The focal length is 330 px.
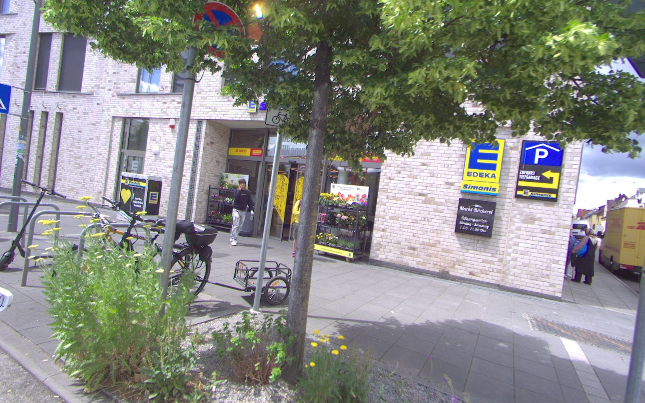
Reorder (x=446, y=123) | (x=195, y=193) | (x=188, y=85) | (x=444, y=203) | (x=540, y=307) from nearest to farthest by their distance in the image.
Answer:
(x=446, y=123) < (x=188, y=85) < (x=540, y=307) < (x=444, y=203) < (x=195, y=193)

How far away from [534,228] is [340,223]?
4465 mm

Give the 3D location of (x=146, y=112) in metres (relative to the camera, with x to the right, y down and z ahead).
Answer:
(-6.71, -3.55, 12.51)

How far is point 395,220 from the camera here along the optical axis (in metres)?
8.59

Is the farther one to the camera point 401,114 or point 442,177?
point 442,177

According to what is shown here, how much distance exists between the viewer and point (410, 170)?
8.45 m

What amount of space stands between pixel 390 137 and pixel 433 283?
4666mm

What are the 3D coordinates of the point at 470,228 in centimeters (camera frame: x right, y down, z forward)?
(342, 40, 776)

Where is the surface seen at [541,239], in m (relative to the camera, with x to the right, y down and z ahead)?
(4.75, 0.61, 7.23)

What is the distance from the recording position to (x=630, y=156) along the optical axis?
6.75 feet

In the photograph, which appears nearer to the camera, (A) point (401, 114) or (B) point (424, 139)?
(A) point (401, 114)

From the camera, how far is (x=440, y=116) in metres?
2.18

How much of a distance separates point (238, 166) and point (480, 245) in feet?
29.6

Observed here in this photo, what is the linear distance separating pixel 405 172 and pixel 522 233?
2956 millimetres

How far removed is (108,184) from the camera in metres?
13.4

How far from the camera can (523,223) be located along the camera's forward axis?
738 centimetres

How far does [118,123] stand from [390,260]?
39.3 ft

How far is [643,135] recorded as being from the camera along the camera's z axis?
2115 millimetres

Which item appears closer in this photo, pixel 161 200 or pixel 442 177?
pixel 442 177

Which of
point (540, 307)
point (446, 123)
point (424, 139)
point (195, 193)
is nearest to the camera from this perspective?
point (446, 123)

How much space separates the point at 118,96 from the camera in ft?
43.5

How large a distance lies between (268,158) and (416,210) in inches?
215

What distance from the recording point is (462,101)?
5.57 ft
